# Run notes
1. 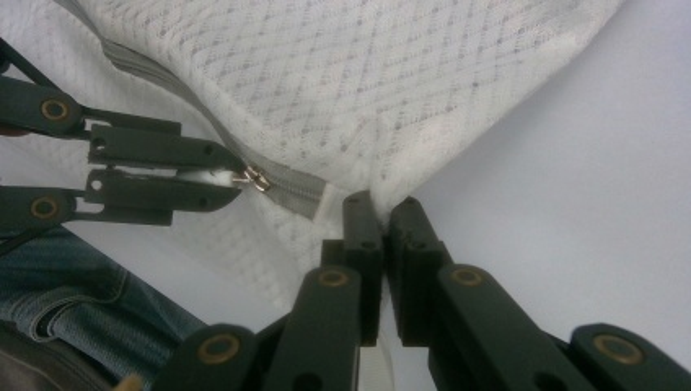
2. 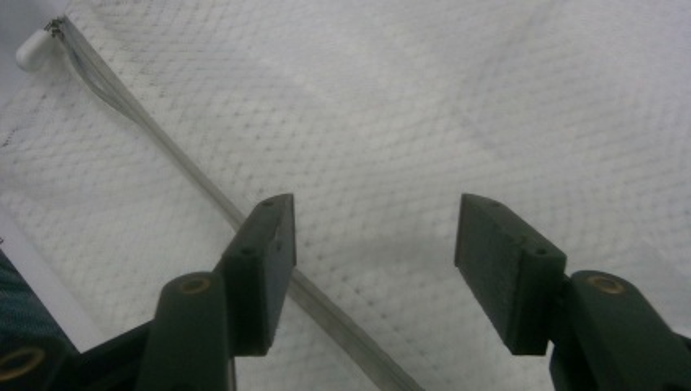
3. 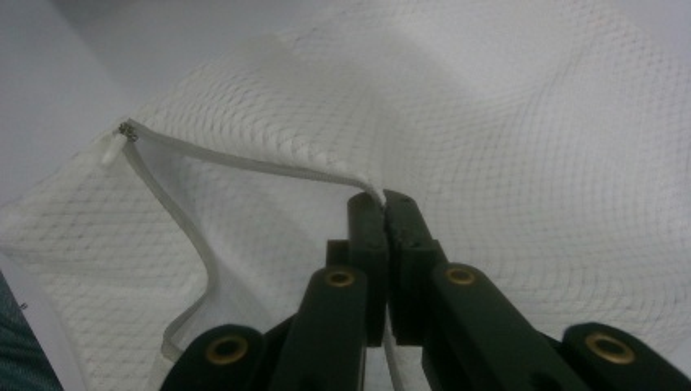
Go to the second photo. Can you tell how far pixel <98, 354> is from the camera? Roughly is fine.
Looks like 7 centimetres.
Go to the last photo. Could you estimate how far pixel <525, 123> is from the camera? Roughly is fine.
21 centimetres, roughly.
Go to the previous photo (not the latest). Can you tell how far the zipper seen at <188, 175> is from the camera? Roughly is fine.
About 16 centimetres.
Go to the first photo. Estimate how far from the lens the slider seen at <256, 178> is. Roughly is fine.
Its depth is about 13 centimetres.
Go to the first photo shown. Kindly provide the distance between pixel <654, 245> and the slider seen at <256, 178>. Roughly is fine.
Around 16 centimetres.
